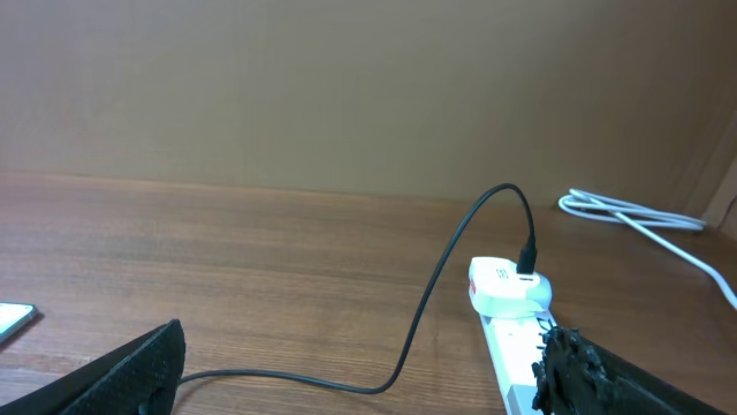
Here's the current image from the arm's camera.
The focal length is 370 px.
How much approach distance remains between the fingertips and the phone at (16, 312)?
Around 0.190 metres to go.
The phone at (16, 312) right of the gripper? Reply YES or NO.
NO
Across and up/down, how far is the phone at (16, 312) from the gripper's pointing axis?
It's 0.316 metres to the left and 0.155 metres down.
